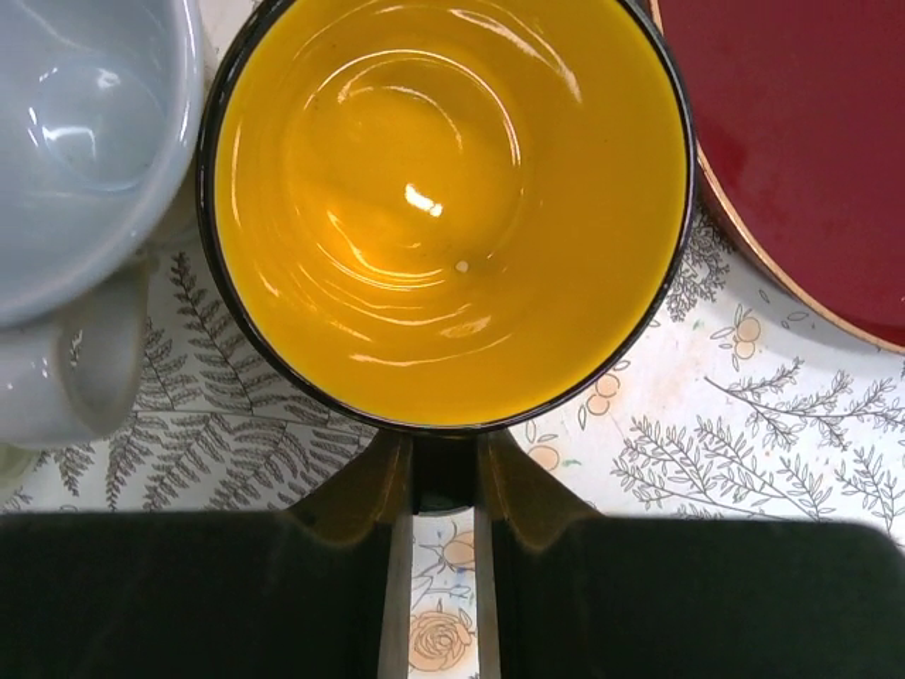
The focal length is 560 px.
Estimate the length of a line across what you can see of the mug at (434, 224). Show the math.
Physical size ≈ 9.1 cm
Opposite edges: (200, 224), (689, 224)
Size in pixels = 689 - 200 = 489 px
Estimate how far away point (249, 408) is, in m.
0.19
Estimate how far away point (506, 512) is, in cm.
7.7
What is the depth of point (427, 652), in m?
0.21
